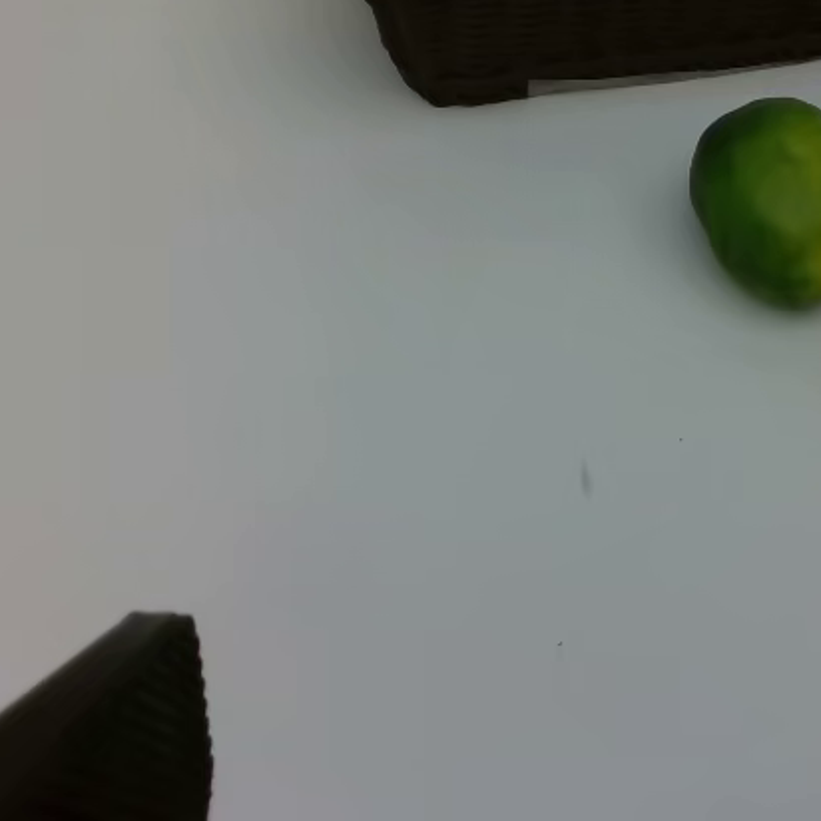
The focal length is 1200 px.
What's the approach distance from the fingertips to the green fruit? No need to be exact. Tell me briefly. Answer: It's 32 centimeters.
Figure out whether the green fruit lies left or right of the hand. Tell me briefly. Answer: From what I can see, right.
